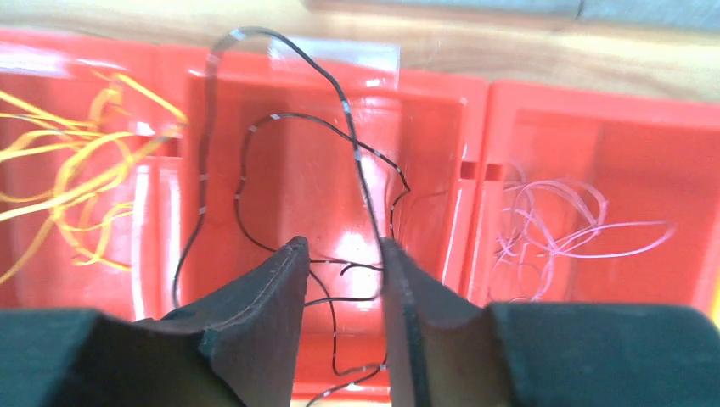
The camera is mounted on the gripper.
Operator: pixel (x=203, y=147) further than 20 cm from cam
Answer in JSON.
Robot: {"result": false}
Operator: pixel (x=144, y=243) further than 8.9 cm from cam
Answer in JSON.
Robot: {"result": true}
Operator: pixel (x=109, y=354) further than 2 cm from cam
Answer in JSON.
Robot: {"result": true}
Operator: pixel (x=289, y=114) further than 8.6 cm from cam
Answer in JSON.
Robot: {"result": true}
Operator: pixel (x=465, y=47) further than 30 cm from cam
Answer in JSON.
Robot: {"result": false}
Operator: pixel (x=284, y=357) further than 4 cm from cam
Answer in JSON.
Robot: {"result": true}
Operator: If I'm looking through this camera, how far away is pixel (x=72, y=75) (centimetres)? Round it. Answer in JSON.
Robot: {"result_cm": 12}
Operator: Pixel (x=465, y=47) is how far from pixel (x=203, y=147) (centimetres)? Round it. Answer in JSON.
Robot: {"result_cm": 16}
